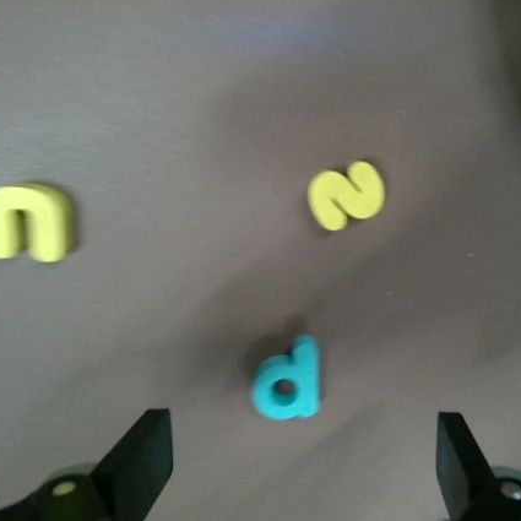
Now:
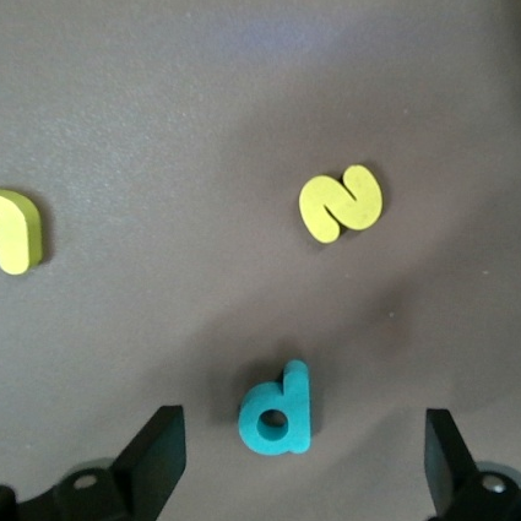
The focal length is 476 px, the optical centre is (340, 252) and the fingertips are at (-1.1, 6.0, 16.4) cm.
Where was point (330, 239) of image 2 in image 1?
[337, 228]
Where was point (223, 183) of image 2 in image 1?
[238, 176]
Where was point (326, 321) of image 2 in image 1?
[332, 300]
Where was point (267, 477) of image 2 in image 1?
[276, 441]
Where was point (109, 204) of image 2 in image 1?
[133, 196]
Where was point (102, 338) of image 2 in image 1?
[127, 319]
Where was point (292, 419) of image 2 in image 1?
[301, 387]
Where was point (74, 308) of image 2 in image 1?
[101, 291]
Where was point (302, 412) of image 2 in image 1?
[310, 381]
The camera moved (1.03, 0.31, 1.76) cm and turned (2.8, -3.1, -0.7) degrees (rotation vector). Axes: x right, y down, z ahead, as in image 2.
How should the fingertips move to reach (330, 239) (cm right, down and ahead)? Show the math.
In image 1: (337, 228)
Lens distortion: small
Corrected for the turn = (337, 228) rotated by (-2.8, 3.1, 0.7) degrees = (363, 251)
Disparity in x = 363 - 330 = 33 px
Pixels from centre = 363 - 340 = 23 px
Depth = (focal length * move right - pixels from centre * move ahead) / disparity = (476 * 1.03 - 23 * 1.76) / 33 = (490.28 - 40.48) / 33 = 449.8 / 33 = 13.6 cm
Right of the camera = (x - centre x) * depth / focal length = (330 - 340) * 13.6 / 476 = -0.3 cm
Down from the camera = (y - centre y) * depth / focal length = (239 - 252) * 13.6 / 476 = -0.4 cm
From the fingertips = (right, down, depth) - fingertips = (-0.3, -0.4, 13.6) - (-1.1, 6.0, 16.4) = (0.8, -6.4, -2.8) cm
Between the fingers? no
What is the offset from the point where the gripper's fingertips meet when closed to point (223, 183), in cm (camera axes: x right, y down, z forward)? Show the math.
In image 1: (238, 176)
Lens distortion: small
Corrected for the turn = (238, 176) rotated by (-2.8, 3.1, 0.7) degrees = (266, 199)
Disparity in x = 266 - 223 = 43 px
Pixels from centre = 266 - 340 = -74 px
Depth = (focal length * move right - pixels from centre * move ahead) / disparity = (476 * 1.03 - (-74) * 1.76) / 43 = (490.28 - (-130.24)) / 43 = 620.52 / 43 = 14.4 cm
Right of the camera = (x - centre x) * depth / focal length = (223 - 340) * 14.4 / 476 = -3.5 cm
Down from the camera = (y - centre y) * depth / focal length = (183 - 252) * 14.4 / 476 = -2.1 cm
From the fingertips = (right, down, depth) - fingertips = (-3.5, -2.1, 14.4) - (-1.1, 6.0, 16.4) = (-2.4, -8.1, -2.0) cm
Between the fingers? no
